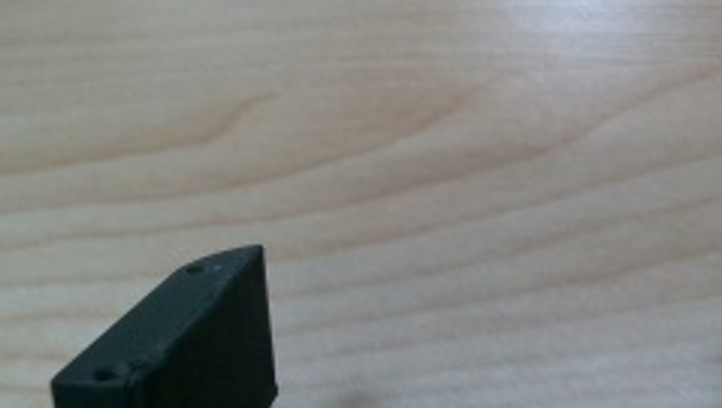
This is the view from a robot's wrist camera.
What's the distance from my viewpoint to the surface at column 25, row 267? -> Around 5.9 inches.
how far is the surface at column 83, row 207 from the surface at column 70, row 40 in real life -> Around 2.4 inches.
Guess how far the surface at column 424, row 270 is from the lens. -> Around 4.8 inches.
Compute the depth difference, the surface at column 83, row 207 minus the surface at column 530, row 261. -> Around 1.5 inches.
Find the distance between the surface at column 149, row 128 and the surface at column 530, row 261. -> Around 3.8 inches.
